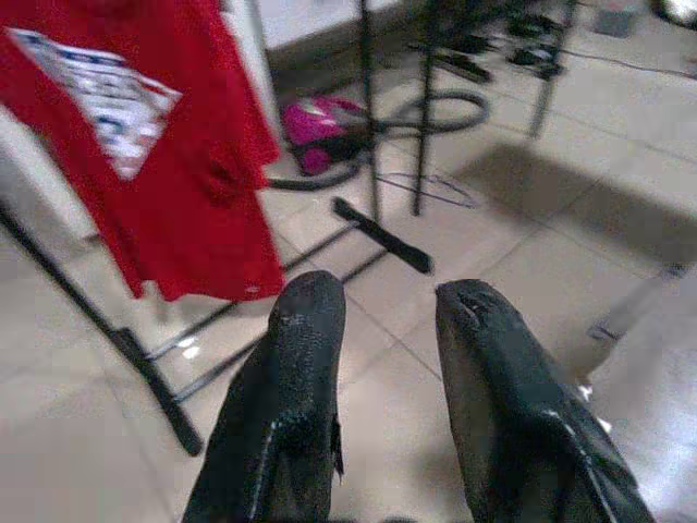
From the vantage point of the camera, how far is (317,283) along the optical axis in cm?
9.1

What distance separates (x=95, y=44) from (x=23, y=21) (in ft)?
0.28

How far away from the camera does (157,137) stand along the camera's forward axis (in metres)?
0.65

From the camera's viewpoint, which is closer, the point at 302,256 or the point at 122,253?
the point at 122,253

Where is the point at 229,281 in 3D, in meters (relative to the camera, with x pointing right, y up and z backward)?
(-0.246, -0.036, -0.886)

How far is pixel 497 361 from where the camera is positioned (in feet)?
0.22

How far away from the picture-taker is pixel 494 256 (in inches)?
44.10

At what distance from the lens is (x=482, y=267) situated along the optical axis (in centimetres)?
110.0

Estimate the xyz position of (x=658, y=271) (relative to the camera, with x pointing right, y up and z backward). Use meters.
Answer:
(0.738, -0.018, -1.048)

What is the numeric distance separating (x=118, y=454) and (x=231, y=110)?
0.72 meters

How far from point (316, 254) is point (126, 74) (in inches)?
26.19

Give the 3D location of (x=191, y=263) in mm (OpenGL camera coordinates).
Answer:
(-306, 1, -839)

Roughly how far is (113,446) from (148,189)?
0.54m

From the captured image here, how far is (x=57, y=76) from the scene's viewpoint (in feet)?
1.95

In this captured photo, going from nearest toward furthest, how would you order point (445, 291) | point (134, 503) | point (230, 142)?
point (445, 291) < point (230, 142) < point (134, 503)

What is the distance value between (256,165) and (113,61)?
0.22 m

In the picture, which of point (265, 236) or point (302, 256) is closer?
point (265, 236)

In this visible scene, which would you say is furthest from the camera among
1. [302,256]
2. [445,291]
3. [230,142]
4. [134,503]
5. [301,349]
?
[302,256]

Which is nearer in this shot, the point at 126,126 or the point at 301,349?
the point at 301,349

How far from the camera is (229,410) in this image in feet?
0.21

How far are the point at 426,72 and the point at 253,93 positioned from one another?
47.3 centimetres

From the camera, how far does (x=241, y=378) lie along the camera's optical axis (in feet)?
0.23

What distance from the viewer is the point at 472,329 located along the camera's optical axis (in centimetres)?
7.3
